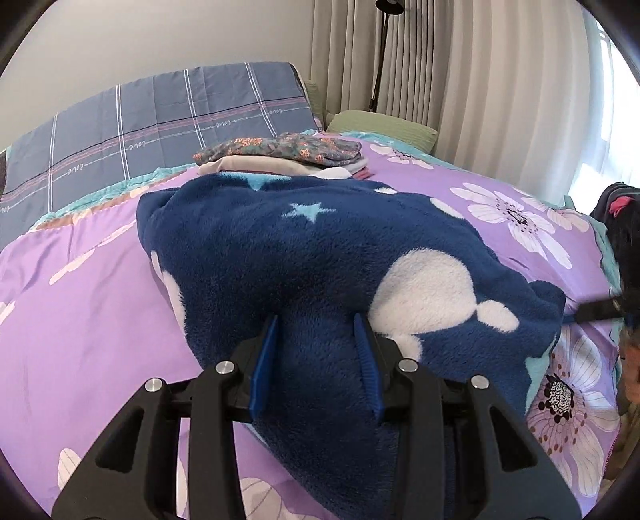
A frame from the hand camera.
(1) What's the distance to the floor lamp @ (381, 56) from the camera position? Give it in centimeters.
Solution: about 91.8 centimeters
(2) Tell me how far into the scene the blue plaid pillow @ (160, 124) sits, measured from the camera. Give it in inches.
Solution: about 26.7 inches
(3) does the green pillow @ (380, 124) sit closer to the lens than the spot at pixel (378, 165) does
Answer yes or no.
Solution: no
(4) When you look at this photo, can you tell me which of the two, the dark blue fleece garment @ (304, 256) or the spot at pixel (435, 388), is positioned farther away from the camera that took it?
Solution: the dark blue fleece garment @ (304, 256)
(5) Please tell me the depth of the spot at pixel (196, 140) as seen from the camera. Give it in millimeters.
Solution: about 769 millimeters
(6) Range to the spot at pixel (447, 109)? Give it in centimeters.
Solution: about 86.0 centimeters
